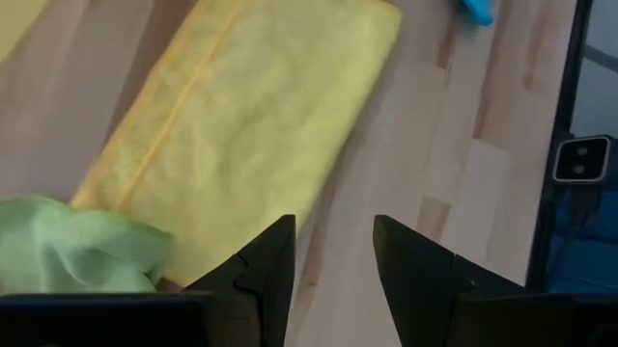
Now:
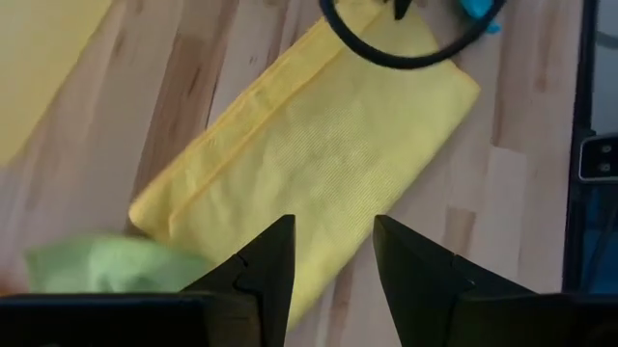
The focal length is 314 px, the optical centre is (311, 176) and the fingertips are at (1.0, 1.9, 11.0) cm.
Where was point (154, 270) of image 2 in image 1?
[107, 241]
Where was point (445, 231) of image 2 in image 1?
[419, 219]
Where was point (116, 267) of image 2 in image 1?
[64, 237]
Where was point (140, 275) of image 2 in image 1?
[92, 246]
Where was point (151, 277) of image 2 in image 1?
[102, 249]
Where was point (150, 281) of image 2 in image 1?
[101, 254]
